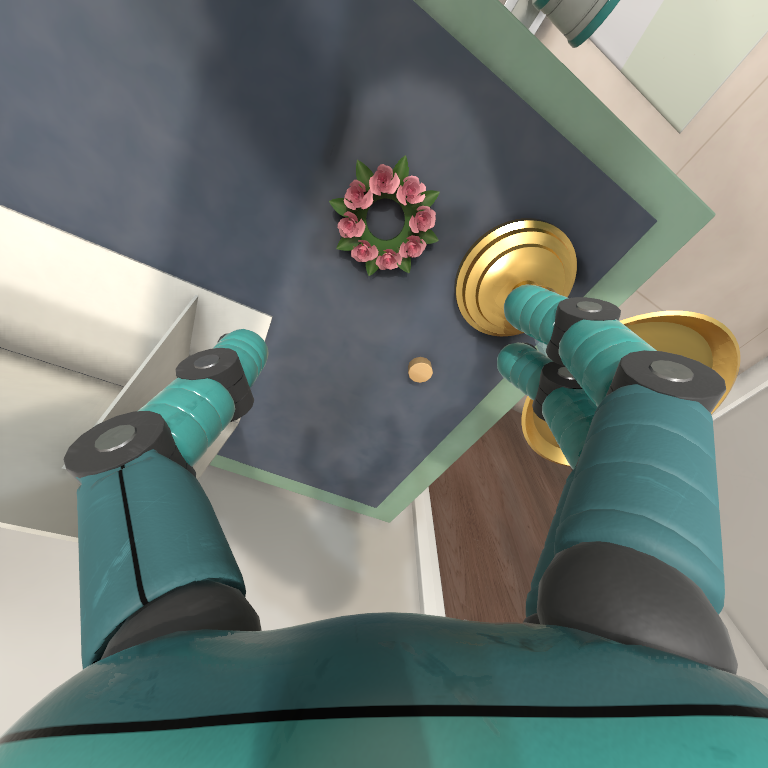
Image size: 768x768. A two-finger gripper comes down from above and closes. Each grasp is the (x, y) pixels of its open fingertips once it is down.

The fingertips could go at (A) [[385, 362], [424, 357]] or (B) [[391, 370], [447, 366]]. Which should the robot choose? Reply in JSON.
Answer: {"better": "B", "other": "finger_hits_object"}

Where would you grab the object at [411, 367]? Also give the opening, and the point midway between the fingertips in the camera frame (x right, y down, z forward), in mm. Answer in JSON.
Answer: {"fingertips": [[400, 370], [439, 364]], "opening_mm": 52, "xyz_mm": [47, -22, 440]}

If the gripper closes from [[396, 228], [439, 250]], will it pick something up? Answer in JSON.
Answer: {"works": true}

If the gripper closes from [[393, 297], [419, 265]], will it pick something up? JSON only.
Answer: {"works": false, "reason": "slips"}

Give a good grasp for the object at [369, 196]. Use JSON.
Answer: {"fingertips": [[327, 222], [375, 220]]}

